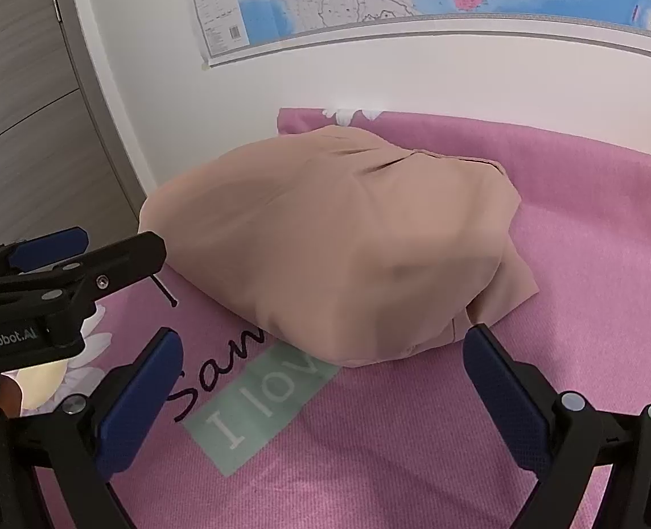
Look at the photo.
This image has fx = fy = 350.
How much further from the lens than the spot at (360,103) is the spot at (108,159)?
759 mm
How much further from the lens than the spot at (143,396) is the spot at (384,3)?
173 mm
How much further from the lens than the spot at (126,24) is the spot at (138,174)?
510 mm
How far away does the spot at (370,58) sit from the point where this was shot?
300 mm
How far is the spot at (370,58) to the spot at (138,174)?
1169 mm
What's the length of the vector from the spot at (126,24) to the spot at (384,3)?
831 mm
